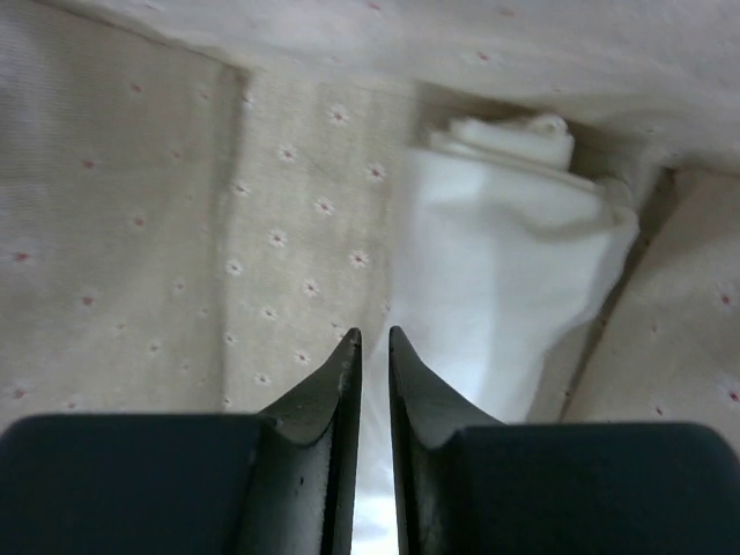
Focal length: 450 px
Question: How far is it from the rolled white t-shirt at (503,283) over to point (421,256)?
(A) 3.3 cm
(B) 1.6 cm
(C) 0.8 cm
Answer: (A)

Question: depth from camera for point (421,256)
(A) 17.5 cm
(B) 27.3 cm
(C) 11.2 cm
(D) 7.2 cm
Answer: (A)

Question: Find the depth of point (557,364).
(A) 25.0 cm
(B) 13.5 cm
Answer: (A)

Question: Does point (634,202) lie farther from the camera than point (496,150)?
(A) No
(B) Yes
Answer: (B)

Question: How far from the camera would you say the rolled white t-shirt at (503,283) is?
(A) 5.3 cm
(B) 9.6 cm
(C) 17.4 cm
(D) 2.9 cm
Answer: (C)

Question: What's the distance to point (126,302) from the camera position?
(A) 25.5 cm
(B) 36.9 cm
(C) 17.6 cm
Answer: (C)

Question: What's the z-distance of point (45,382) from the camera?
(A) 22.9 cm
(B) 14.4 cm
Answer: (B)

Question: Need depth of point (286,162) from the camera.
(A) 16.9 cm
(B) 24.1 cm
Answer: (B)

